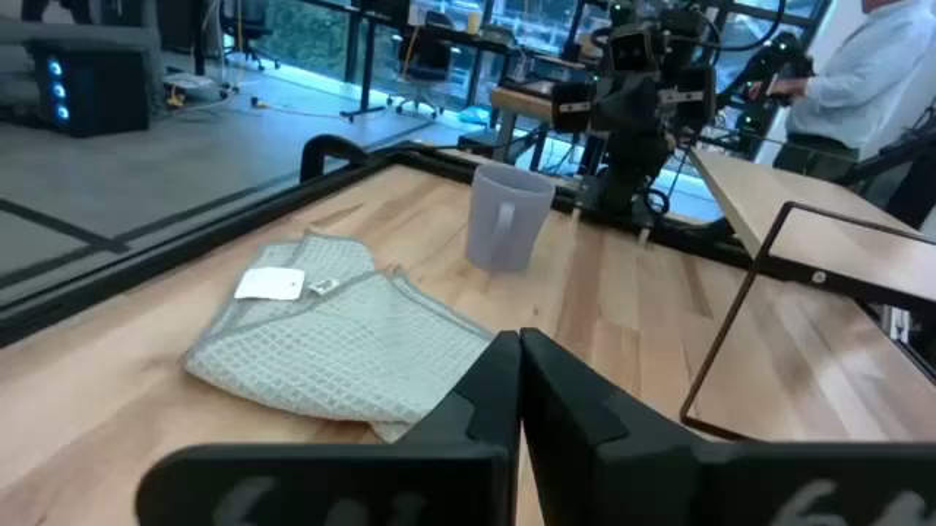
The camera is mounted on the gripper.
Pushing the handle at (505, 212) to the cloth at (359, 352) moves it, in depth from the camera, closer
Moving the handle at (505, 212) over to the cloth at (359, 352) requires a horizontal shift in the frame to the left.
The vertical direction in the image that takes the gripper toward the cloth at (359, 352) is down.
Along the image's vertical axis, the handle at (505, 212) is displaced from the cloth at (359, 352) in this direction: up.
